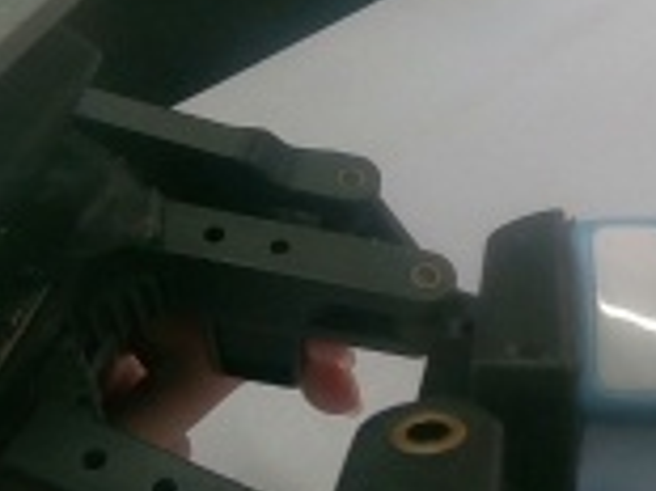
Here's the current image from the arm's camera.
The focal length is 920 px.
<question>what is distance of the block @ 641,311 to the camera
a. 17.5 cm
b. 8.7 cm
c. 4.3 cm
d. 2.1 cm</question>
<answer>b.</answer>
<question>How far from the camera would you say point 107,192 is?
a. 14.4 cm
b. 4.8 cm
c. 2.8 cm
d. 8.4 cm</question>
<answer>a.</answer>
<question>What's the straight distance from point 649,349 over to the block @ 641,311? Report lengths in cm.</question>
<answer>0.4 cm</answer>
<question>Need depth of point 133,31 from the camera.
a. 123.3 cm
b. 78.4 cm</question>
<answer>a.</answer>
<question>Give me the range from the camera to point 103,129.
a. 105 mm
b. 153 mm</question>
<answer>b.</answer>
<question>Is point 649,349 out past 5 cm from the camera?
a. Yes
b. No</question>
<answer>a.</answer>
